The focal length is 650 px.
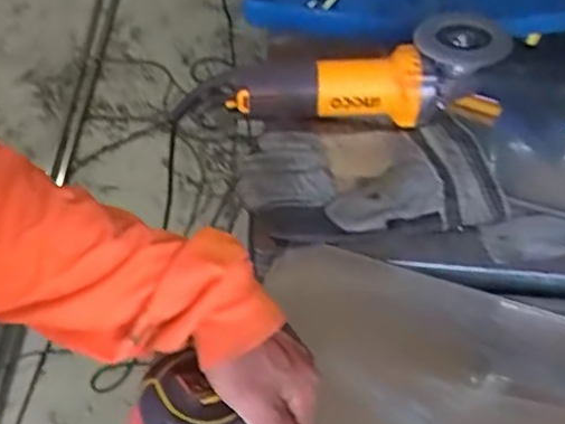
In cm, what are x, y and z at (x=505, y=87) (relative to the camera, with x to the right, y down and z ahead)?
(27.5, -15.2, 83.1)

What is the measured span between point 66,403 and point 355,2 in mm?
1003

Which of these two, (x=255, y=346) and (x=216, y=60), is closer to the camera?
(x=255, y=346)

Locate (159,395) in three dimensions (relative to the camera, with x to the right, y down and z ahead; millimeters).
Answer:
(-77, 115, 396)

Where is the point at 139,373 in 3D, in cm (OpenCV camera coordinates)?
(-31.9, 35.8, 140.8)

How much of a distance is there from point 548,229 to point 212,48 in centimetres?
184.6

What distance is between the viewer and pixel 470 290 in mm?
574

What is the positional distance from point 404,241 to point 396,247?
1.2 cm

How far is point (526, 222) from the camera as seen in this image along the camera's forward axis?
0.65 metres

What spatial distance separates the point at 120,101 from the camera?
2.15 m

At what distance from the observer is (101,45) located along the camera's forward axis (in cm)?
227.4

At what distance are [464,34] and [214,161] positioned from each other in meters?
1.43

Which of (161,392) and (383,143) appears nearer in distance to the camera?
(161,392)

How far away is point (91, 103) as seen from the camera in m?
2.12

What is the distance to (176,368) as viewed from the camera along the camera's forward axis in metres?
0.41

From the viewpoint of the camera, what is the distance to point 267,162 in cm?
63.3

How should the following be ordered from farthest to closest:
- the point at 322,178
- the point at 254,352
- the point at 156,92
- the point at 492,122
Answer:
1. the point at 156,92
2. the point at 492,122
3. the point at 322,178
4. the point at 254,352

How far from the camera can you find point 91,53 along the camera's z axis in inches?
89.59

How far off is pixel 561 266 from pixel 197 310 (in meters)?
0.38

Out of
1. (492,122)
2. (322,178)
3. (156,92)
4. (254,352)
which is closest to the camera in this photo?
(254,352)

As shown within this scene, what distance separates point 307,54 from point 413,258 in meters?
0.28

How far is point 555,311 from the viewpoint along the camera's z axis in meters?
0.58
